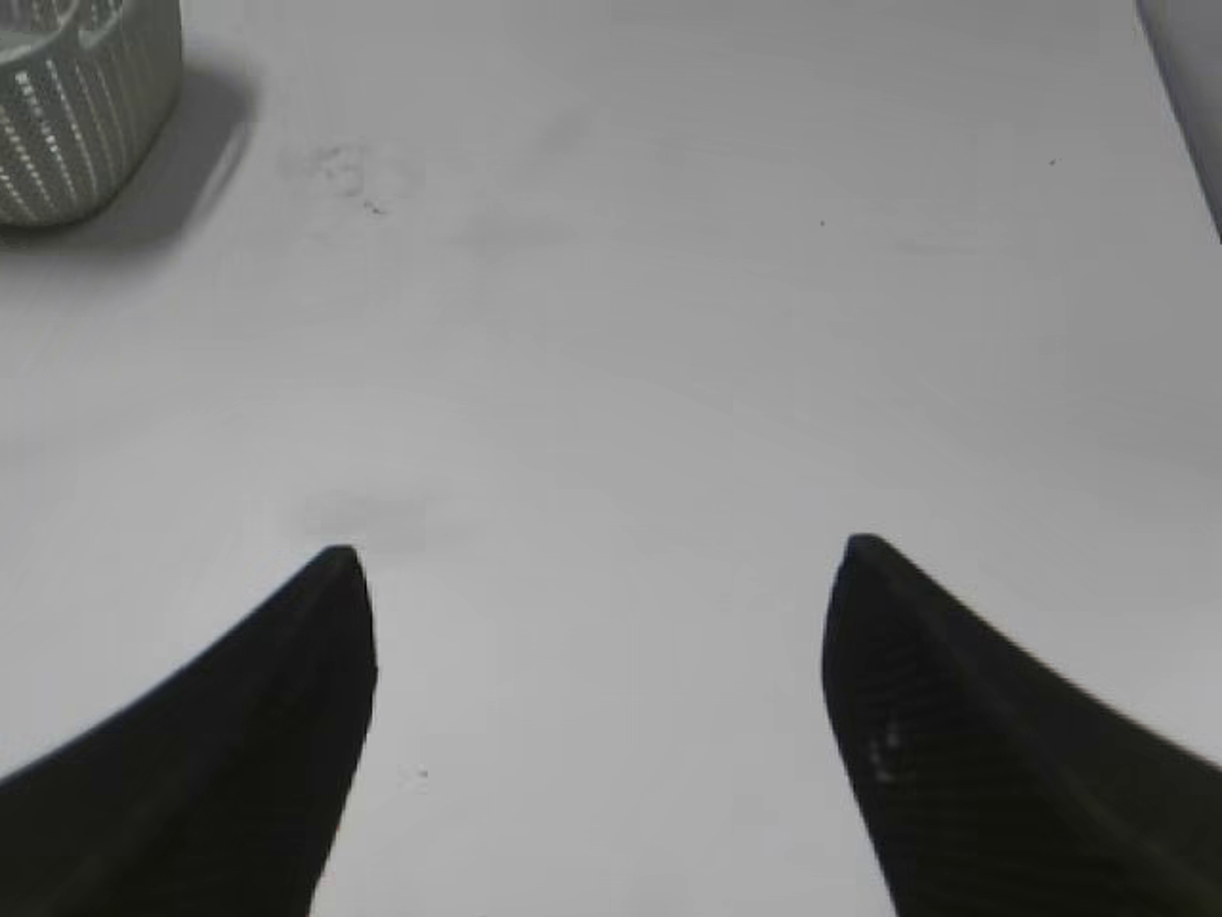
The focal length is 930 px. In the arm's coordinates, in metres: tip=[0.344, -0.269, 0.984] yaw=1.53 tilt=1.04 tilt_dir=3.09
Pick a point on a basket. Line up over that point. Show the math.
Basket: at (77, 98)
Going straight down, the gripper lands at: (585, 878)
Gap right in the image: about -0.192 m
Gap up in the image: about 0.260 m
Image right, in the arm's axes = (cos(yaw), sin(yaw)) = (cos(1.53), sin(1.53)) = (0.041, 0.999)
Image up, in the arm's axes = (-sin(yaw), cos(yaw)) = (-0.999, 0.041)
Move = gap right * image right + gap up * image up = -0.192 * (0.041, 0.999) + 0.260 * (-0.999, 0.041) = (-0.268, -0.181) m
Target = tip + move = (0.344, -0.269) + (-0.268, -0.181) = (0.076, -0.450) m
Distance to move = sqrt((-0.268)^2 + (-0.181)^2) = 0.323 m
Already lined up (within 0.02 m)? 0.323 >= 0.02, so no
